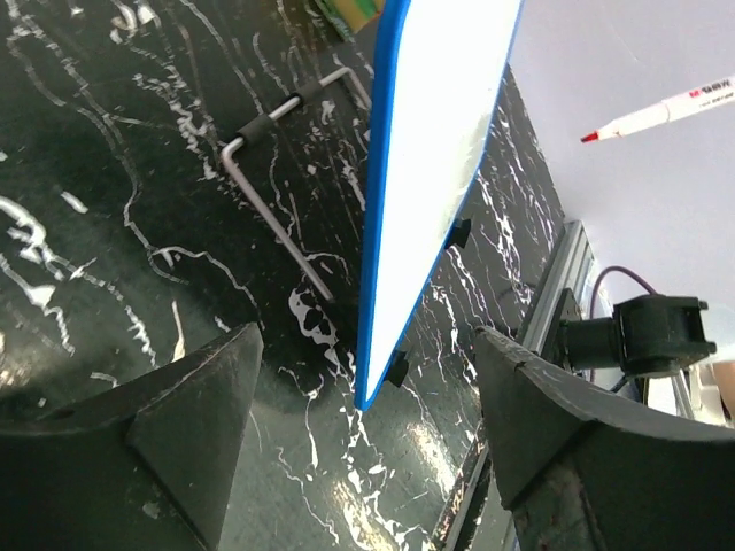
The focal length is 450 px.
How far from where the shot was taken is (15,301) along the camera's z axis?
15.8cm

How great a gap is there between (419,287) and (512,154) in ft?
1.222

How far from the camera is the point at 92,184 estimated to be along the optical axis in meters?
0.185

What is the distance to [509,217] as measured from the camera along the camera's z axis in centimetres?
53.8

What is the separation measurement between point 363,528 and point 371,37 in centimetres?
37.2

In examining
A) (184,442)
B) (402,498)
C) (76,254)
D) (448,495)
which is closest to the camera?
(184,442)

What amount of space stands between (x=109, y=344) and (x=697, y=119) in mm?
783

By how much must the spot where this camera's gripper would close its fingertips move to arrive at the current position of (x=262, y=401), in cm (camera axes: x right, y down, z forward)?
(-5.3, 4.3, 7.9)

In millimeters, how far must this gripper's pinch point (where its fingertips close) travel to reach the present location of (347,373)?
135

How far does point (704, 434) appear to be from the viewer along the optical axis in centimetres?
6.9

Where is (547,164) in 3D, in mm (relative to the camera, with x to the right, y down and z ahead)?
(306, -198, 766)

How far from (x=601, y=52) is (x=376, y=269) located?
67.7 centimetres

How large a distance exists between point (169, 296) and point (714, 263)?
84.7cm

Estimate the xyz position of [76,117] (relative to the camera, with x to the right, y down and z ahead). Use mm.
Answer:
(-123, -68, 185)

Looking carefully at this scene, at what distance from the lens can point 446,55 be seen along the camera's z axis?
161 millimetres

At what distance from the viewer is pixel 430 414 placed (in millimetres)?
337

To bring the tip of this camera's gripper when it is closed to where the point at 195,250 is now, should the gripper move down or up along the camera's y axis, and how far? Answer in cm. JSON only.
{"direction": "up", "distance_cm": 3.3}

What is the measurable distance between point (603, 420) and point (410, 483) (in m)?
0.255

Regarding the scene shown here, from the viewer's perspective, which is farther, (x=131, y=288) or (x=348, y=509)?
(x=348, y=509)

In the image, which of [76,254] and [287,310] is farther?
[287,310]

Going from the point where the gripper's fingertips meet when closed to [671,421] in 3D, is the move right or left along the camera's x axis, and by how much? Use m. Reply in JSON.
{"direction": "right", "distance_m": 0.056}

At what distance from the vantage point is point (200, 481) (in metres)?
0.101

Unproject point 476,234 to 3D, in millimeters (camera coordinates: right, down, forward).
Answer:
(109, -46, 459)

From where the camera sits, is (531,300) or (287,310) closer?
(287,310)

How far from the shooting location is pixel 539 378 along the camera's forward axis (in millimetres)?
102

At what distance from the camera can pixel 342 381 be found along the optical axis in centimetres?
27.4

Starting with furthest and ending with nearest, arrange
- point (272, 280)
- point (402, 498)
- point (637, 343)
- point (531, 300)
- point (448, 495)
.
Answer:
point (531, 300) → point (637, 343) → point (448, 495) → point (402, 498) → point (272, 280)
